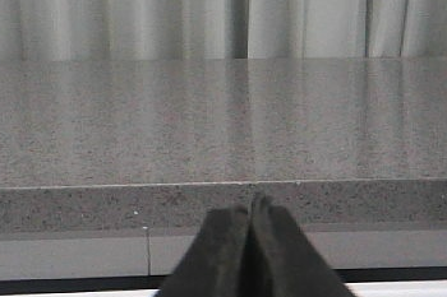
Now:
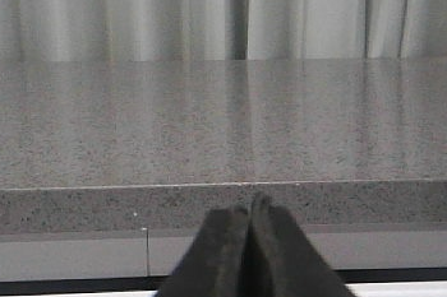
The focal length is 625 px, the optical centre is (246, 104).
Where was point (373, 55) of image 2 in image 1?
[374, 54]
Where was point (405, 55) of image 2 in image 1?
[406, 54]
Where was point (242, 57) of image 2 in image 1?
[242, 56]
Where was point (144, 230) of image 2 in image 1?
[145, 229]
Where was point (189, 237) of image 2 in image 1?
[190, 236]
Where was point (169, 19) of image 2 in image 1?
[169, 18]
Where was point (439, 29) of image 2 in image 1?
[440, 29]
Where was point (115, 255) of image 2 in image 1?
[116, 254]
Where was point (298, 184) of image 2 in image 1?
[299, 183]
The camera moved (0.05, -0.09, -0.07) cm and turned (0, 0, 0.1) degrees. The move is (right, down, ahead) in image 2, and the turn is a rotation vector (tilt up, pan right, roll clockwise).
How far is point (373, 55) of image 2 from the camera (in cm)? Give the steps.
Match in image 1: (374, 54)
Lens distortion: small
Without the rotation = (374, 54) rotated by (0, 0, -0.1) degrees = (374, 54)
Shift in x = 374 - 373 = 1 px, too small to triangulate
Depth ≈ 115.2 cm
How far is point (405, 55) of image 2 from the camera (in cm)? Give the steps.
Match in image 1: (406, 54)
Lens distortion: small
Without the rotation = (406, 54) rotated by (0, 0, -0.1) degrees = (406, 54)
Shift in x = 406 - 405 = 1 px, too small to triangulate
Depth ≈ 115.1 cm
